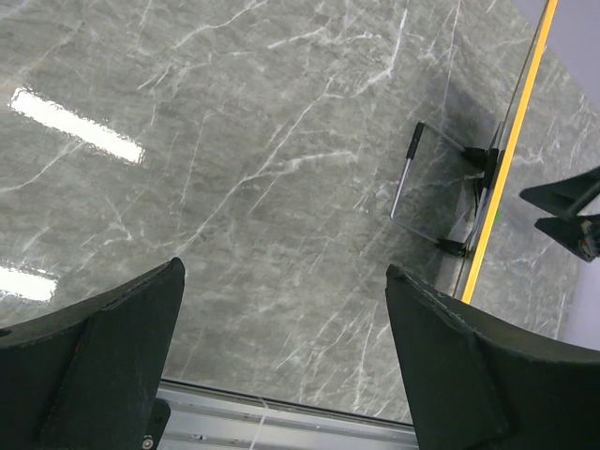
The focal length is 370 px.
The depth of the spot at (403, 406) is 53.3 centimeters.
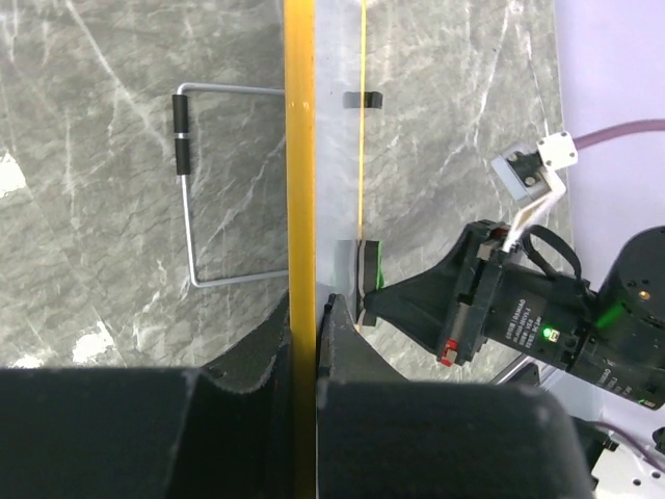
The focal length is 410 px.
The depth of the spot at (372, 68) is 37.6 centimeters.
